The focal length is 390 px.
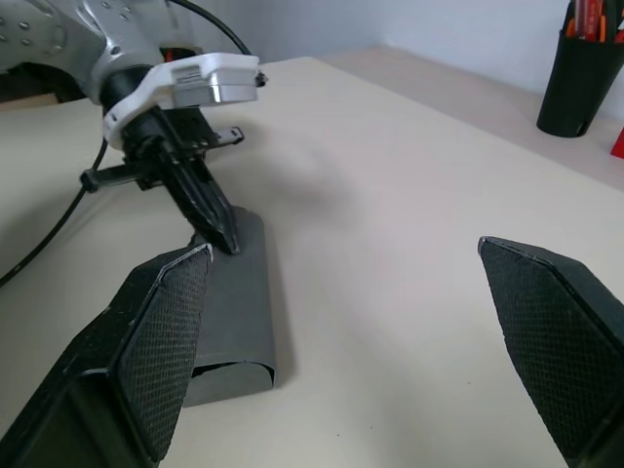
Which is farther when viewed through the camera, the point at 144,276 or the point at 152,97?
the point at 152,97

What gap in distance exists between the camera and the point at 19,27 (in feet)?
0.748

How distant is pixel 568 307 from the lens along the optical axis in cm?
6.7

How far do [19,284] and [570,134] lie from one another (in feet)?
2.017

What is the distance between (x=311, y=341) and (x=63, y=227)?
0.849 ft

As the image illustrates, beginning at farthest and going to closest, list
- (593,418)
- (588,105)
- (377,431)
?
(588,105) > (377,431) > (593,418)

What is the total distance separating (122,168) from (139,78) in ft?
0.212

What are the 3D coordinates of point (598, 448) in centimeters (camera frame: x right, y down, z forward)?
(4.6, 3.4, 6.1)

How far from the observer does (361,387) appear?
0.226 meters

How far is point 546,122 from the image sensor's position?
499mm

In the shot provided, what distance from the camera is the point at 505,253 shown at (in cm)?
8.9

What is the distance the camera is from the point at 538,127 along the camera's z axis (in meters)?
0.514

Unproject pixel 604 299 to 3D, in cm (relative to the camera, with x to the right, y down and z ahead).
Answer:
(4.9, 1.1, 6.4)

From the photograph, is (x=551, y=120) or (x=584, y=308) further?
(x=551, y=120)

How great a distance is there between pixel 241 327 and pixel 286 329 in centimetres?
4.4

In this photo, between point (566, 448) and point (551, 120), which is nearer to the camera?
point (566, 448)

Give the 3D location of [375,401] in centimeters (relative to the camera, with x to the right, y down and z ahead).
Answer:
(3.8, 9.5, 21.9)

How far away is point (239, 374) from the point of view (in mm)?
212

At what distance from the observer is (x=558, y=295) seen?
7.0 cm

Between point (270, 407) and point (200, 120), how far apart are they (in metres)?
0.204

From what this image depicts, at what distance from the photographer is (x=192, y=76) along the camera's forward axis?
0.700 ft

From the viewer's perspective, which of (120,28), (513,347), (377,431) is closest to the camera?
(513,347)
